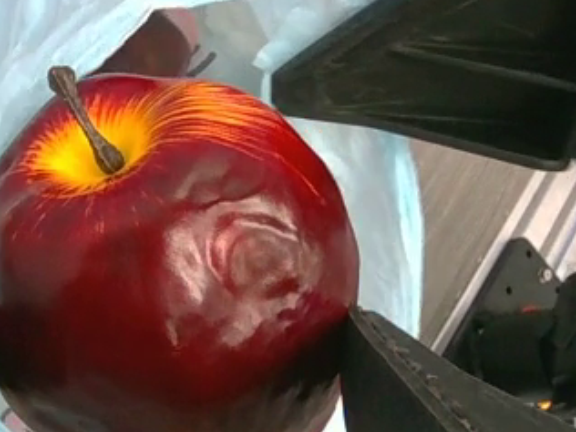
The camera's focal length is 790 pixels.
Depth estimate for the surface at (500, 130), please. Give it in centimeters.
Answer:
about 22.2cm
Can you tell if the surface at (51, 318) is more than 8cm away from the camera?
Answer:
yes
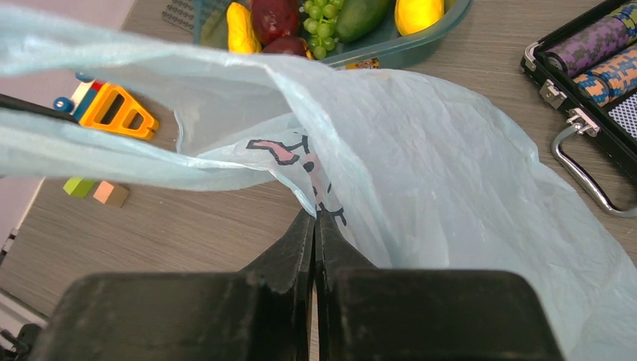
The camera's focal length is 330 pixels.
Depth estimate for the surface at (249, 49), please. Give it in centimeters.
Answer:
about 47.5cm
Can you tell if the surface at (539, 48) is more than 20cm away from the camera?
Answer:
yes
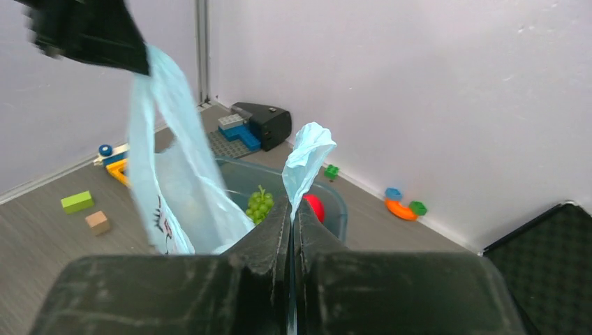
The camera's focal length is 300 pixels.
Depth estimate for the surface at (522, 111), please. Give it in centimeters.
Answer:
about 55.6cm
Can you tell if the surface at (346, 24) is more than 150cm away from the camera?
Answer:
no
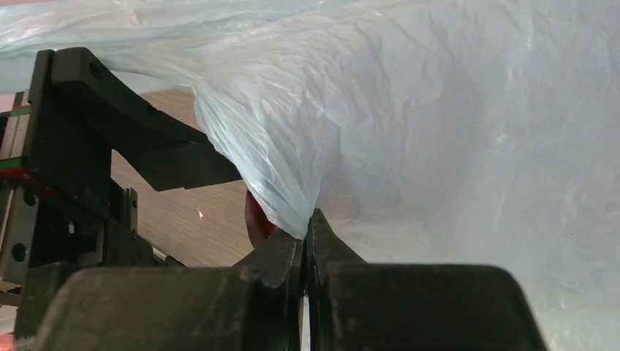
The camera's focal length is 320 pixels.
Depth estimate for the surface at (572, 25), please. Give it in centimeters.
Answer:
about 26.6cm
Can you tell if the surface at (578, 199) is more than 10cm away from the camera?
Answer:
yes
